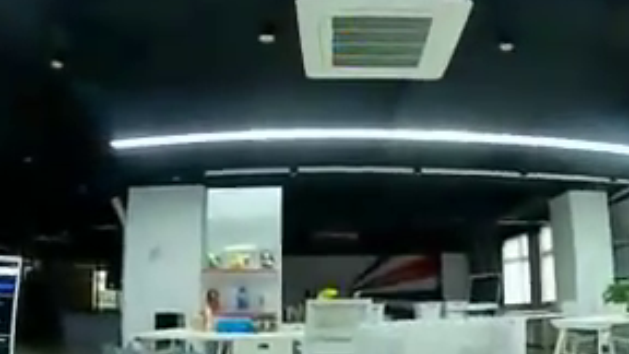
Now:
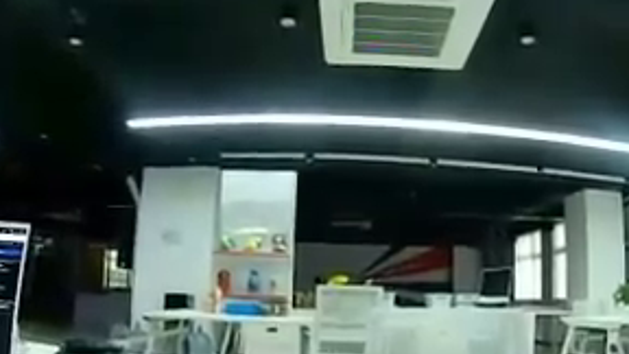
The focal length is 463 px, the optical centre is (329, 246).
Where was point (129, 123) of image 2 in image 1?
[114, 144]
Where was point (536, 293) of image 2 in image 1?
[525, 297]
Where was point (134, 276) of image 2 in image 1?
[123, 297]
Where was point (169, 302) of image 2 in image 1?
[159, 322]
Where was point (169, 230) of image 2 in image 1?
[156, 249]
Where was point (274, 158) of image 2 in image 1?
[258, 174]
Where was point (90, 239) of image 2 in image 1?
[77, 259]
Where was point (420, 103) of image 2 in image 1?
[402, 113]
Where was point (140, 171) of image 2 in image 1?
[126, 191]
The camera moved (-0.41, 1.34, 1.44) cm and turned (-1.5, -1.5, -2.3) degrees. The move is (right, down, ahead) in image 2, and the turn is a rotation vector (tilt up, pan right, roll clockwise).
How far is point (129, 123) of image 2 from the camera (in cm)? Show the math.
Same point in image 1: (114, 144)
Lens distortion: too large to triangulate
Depth ≈ 411.3 cm
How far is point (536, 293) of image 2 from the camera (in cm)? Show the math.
Same point in image 1: (525, 297)
Lens distortion: too large to triangulate
Depth ≈ 552.2 cm
